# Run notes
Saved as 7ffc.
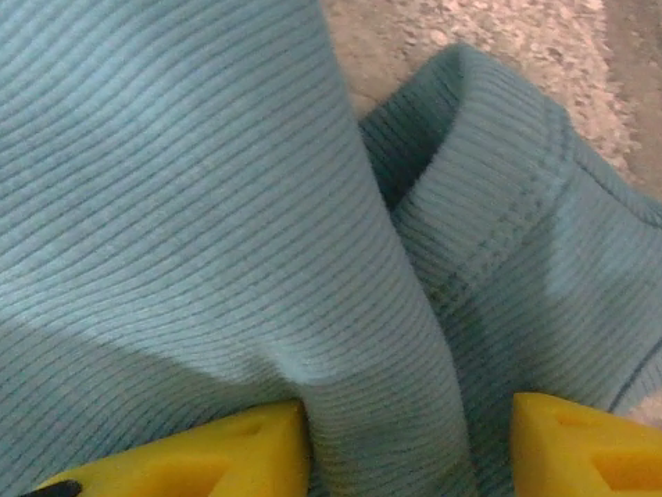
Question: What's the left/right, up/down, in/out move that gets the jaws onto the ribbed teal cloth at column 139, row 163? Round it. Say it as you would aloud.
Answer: left: three centimetres, then up: five centimetres, then back: one centimetre

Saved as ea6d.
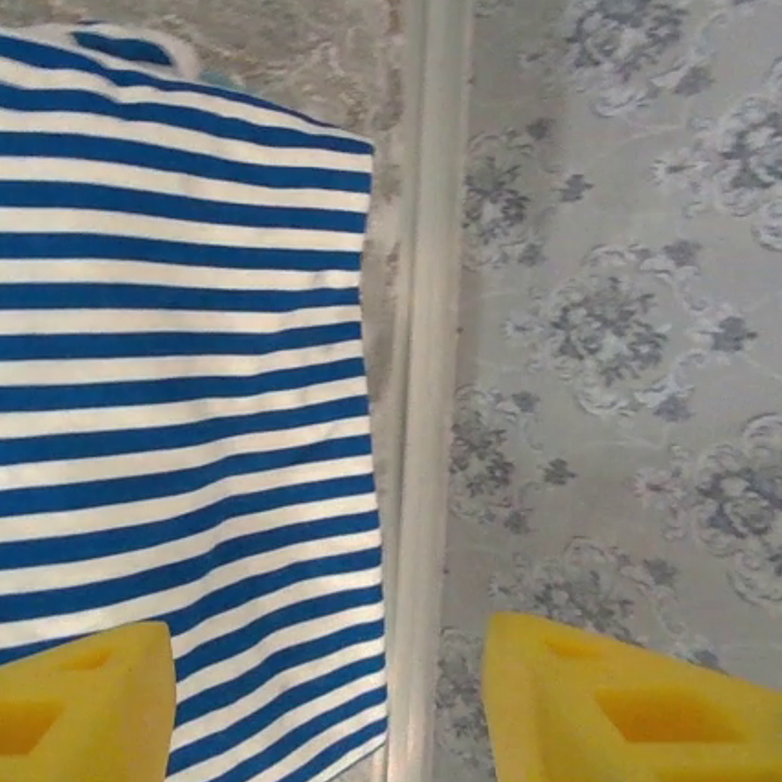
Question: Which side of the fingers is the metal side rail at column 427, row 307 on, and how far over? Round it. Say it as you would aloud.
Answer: right: four centimetres

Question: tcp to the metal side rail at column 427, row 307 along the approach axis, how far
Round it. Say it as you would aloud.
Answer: twenty centimetres

